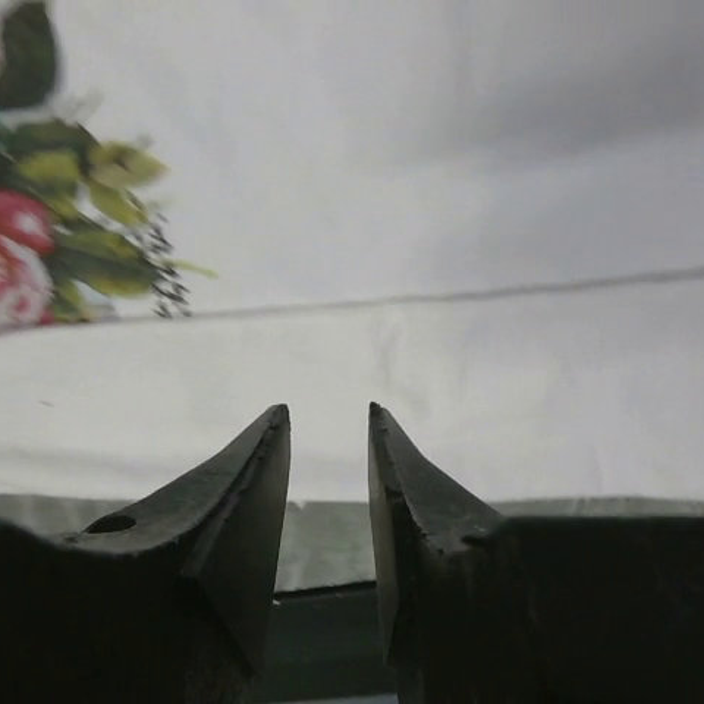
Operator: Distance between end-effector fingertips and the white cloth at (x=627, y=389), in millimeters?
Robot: 174 mm
